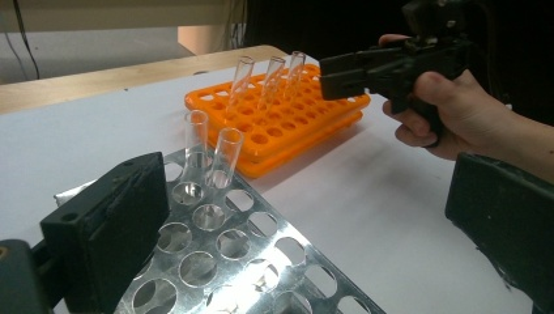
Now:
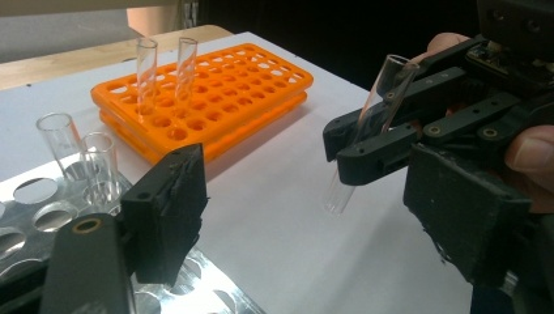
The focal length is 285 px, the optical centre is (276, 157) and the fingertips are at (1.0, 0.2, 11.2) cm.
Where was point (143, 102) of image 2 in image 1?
[229, 109]
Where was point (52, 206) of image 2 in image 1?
[181, 185]
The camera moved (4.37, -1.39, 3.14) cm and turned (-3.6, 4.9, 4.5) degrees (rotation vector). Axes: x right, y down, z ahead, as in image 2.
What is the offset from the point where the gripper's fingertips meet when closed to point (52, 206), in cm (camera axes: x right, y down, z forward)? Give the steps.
In image 1: (181, 185)
Lens distortion: small
Without the rotation = (181, 185) rotated by (3.6, -4.9, -4.5) degrees = (156, 176)
Parallax in x = 156 − 52 = 104 px
Pixels from centre = 156 − 276 = -120 px
Depth = (focal length × move right − pixels from centre × move ahead) / parallax = (285 × 4.37 − (-120) × 3.14) / 104 = (1245.45 − (-376.8)) / 104 = 1622.25 / 104 = 15.6 cm
Right of the camera ≈ -12.4 cm
Down from the camera ≈ 2.7 cm
From the fingertips = (right, down, depth) − fingertips = (-12.4, 2.7, 15.6) − (1.0, 0.2, 11.2) = (-13.4, 2.5, 4.4) cm
Between the fingers? no
